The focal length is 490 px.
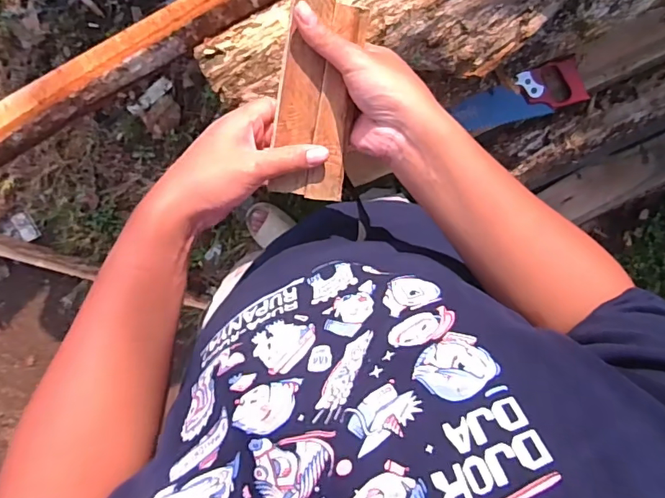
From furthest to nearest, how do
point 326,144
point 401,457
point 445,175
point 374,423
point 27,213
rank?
point 27,213 → point 326,144 → point 445,175 → point 374,423 → point 401,457

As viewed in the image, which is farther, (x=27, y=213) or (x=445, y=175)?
(x=27, y=213)

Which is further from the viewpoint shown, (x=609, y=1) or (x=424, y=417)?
(x=609, y=1)

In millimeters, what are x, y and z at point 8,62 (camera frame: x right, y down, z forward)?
(-897, -536, 1453)

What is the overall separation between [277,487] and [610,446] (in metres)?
0.158

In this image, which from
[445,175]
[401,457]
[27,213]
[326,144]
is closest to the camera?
[401,457]

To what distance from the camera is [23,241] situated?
1.616m

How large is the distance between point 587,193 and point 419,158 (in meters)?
0.918

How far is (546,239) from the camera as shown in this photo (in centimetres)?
37.7

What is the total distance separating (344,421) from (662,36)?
922 millimetres

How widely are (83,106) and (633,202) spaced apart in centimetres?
138.5

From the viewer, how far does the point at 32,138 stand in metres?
0.641

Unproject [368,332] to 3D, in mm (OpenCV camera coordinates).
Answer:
(26, 53, 320)

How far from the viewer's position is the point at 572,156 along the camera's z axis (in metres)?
0.905

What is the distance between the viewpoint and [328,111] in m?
0.424

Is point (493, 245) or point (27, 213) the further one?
point (27, 213)

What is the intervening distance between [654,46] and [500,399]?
0.880m

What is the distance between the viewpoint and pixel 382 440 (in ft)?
0.813

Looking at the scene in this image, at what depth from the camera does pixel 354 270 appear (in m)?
0.386

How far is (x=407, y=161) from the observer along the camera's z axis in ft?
1.289

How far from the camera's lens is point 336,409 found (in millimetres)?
282

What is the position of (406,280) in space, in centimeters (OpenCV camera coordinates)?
(5.6, 2.2, 35.5)

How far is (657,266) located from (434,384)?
56.47 inches
